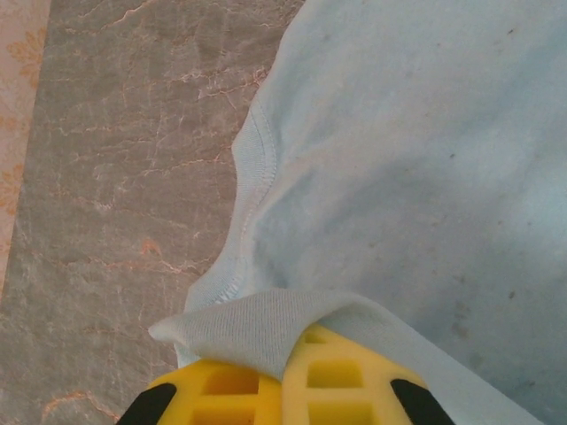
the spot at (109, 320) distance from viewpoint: 28.0 centimeters
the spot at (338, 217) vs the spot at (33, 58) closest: the spot at (338, 217)
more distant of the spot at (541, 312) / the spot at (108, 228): the spot at (108, 228)
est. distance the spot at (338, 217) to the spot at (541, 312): 10.2 centimeters
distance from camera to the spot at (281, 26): 20.2 centimeters
